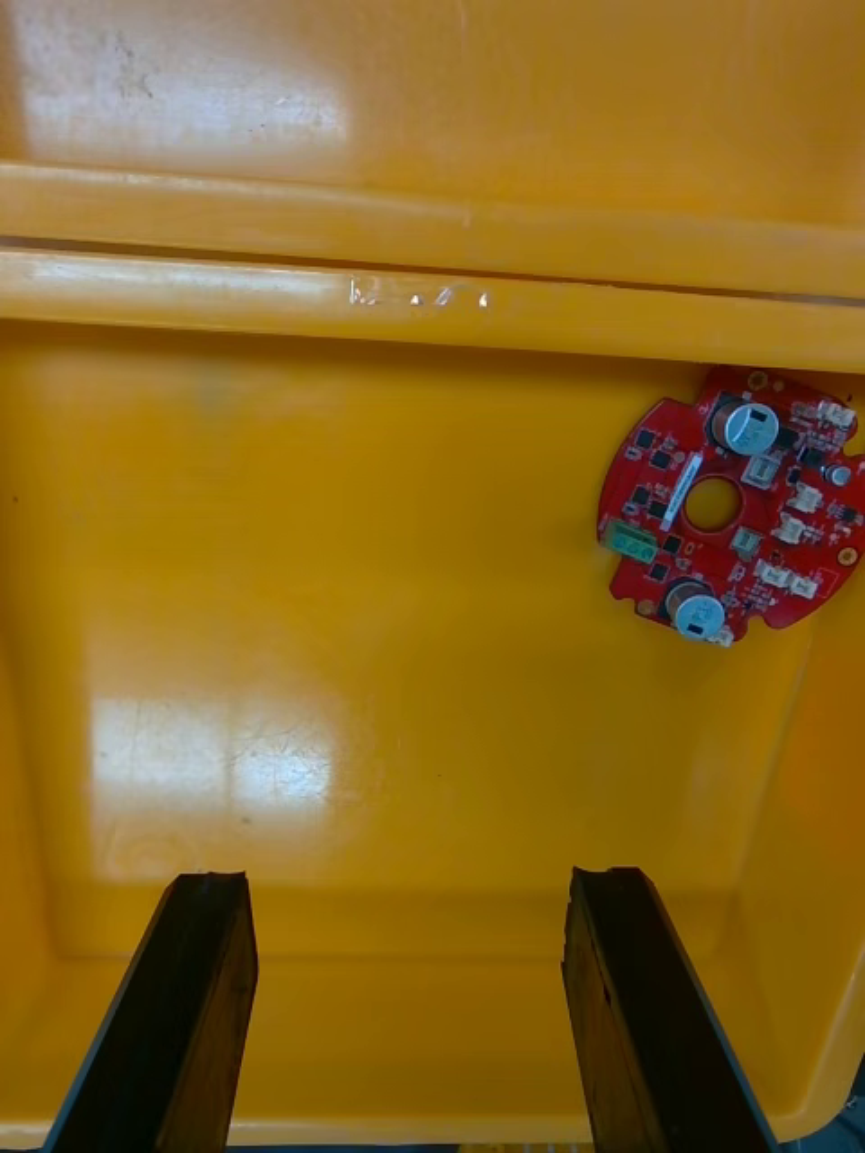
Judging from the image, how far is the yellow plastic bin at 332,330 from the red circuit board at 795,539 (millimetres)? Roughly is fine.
That's roughly 171mm.

